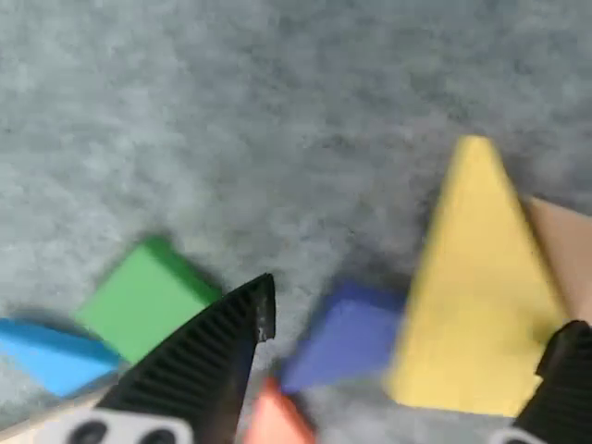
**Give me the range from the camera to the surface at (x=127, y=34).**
Roughly 112 mm

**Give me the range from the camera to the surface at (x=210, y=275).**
Roughly 131 mm

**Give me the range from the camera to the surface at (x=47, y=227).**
Roughly 135 mm

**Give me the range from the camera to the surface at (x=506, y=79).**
Roughly 102 mm

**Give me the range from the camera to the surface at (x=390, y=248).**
Roughly 120 mm

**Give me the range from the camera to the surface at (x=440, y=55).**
Roughly 102 mm

